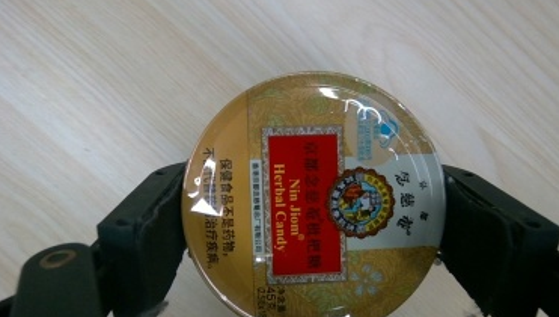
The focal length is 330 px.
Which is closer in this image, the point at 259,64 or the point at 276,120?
the point at 276,120

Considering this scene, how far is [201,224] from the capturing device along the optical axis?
0.234 feet

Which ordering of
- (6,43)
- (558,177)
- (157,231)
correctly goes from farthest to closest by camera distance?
(558,177) → (6,43) → (157,231)

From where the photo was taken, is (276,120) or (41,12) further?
(41,12)

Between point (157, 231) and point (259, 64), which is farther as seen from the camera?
point (259, 64)

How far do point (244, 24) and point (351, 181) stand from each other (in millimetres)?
123

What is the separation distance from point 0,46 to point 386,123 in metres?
0.180

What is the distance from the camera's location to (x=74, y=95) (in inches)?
6.18

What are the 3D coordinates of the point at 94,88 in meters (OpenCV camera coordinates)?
(-0.089, -0.034, 0.158)

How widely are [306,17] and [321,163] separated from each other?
122 mm

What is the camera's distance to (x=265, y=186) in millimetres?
72

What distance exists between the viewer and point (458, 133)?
17.6 centimetres

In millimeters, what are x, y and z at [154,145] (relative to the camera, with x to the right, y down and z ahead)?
(-61, -6, 160)

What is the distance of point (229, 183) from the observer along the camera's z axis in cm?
7.1

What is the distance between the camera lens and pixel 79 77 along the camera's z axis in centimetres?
15.7

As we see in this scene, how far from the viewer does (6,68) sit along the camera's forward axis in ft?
0.506

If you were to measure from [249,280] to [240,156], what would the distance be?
1.08 inches

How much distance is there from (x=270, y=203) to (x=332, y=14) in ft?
0.438

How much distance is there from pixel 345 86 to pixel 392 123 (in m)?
0.013

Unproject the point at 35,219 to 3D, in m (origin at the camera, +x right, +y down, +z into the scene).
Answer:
(-0.116, 0.029, 0.154)

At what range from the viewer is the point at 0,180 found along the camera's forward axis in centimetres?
15.3

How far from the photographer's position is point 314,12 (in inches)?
6.69

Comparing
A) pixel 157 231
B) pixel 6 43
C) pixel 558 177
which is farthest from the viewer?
pixel 558 177
